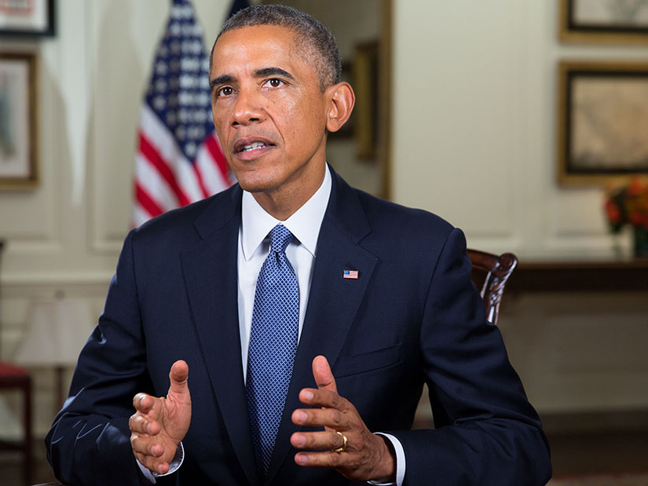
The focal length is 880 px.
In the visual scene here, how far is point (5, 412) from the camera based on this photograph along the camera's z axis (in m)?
4.41

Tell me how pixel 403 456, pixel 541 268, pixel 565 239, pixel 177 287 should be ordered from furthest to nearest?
pixel 565 239 → pixel 541 268 → pixel 177 287 → pixel 403 456

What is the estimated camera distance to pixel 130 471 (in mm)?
1337

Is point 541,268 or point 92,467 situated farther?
point 541,268

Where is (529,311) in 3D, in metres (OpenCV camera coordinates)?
(1.15, 0.38, 5.03)

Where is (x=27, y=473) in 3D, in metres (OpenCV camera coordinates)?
(-1.29, 1.00, 3.79)

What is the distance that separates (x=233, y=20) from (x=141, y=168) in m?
2.76

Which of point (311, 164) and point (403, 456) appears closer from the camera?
point (403, 456)

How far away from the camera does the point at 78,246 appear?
14.6 ft

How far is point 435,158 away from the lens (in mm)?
4829

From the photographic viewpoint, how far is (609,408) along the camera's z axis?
514 cm

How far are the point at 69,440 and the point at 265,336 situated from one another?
0.37 metres

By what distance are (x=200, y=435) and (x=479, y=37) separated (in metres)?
3.80

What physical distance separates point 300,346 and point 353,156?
11.3 ft

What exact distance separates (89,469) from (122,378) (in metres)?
0.19

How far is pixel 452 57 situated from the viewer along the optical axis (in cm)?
481

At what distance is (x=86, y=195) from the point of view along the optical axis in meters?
4.45

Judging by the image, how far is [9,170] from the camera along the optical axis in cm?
435

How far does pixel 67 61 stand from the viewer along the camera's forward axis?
439 centimetres

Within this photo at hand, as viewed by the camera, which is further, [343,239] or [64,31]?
[64,31]

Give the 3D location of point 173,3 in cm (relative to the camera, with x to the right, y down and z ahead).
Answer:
(-71, -112, 412)

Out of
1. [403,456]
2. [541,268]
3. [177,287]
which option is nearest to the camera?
[403,456]

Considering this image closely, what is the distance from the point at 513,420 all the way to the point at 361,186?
3.44 m
